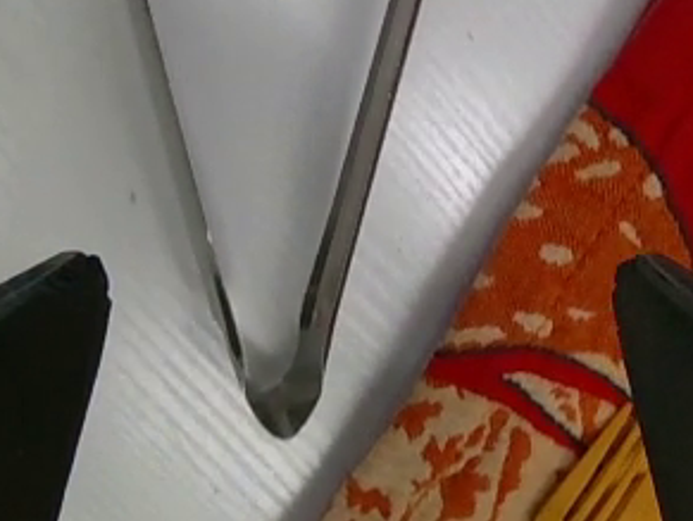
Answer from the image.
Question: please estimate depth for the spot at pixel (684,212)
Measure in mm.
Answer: 241 mm

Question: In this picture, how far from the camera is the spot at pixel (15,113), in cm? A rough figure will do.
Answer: 21 cm

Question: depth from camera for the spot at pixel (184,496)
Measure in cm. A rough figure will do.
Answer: 25 cm

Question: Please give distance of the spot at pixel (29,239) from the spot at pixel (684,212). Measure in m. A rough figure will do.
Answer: 0.16 m

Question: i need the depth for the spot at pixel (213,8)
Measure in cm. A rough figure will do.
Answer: 21 cm

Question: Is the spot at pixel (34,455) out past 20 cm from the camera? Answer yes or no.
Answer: No

